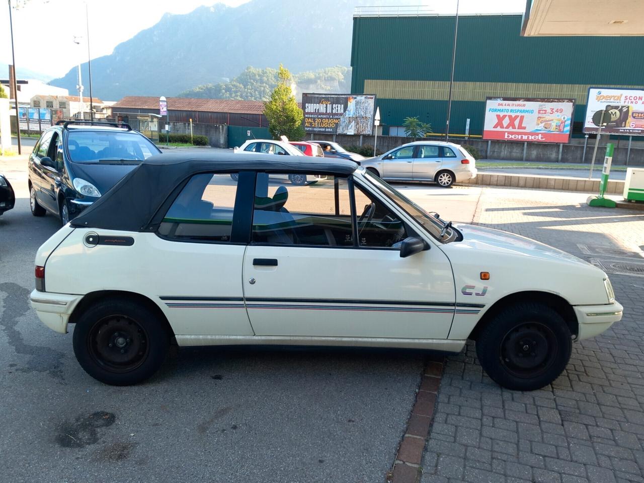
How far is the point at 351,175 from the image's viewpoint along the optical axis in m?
3.91

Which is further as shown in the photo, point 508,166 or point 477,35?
point 477,35

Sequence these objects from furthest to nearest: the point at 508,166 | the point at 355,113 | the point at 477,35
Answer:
the point at 477,35 → the point at 355,113 → the point at 508,166

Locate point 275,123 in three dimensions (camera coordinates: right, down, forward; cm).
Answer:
(-330, -845, 3741)

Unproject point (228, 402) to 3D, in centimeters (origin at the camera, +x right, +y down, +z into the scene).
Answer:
(-67, 116, 375)

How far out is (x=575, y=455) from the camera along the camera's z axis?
126 inches

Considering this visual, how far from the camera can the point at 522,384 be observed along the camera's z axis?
394 centimetres

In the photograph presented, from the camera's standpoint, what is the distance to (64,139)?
8.86m

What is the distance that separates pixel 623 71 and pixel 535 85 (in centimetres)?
701

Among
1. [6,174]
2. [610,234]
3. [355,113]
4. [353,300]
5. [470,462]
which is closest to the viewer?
[470,462]

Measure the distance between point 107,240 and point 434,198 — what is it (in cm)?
1316

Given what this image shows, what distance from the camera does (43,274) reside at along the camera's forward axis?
3.81 metres

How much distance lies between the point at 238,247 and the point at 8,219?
336 inches

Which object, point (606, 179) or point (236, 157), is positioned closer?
point (236, 157)

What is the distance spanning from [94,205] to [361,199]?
1.99 m

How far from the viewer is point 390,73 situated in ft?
159

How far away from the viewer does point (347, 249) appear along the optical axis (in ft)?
12.4

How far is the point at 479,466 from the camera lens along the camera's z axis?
10.1 ft

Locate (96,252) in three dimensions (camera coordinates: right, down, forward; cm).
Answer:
(-162, 8, 375)

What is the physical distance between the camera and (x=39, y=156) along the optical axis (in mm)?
9797

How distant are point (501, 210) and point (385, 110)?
3620 centimetres

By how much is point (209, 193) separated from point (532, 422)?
110 inches

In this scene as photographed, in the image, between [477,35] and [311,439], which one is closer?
[311,439]
